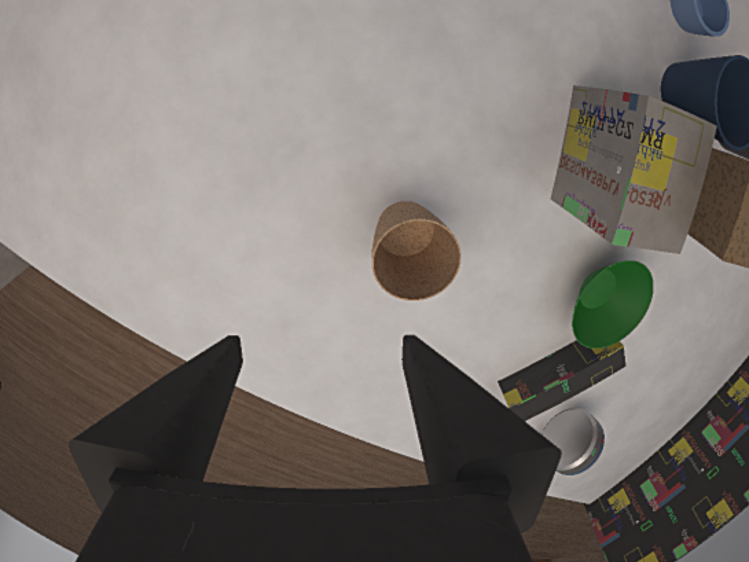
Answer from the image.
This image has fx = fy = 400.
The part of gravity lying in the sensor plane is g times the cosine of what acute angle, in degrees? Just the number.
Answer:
61
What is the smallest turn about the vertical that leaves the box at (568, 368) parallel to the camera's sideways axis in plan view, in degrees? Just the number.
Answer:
29
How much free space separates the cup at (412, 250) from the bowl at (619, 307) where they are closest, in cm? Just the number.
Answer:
14.0
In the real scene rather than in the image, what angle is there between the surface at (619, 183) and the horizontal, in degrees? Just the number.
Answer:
90
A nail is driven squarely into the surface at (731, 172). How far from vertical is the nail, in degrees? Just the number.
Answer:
79
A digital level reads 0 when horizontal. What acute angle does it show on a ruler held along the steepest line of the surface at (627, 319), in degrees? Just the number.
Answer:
53
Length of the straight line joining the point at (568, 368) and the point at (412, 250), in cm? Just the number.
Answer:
22.0
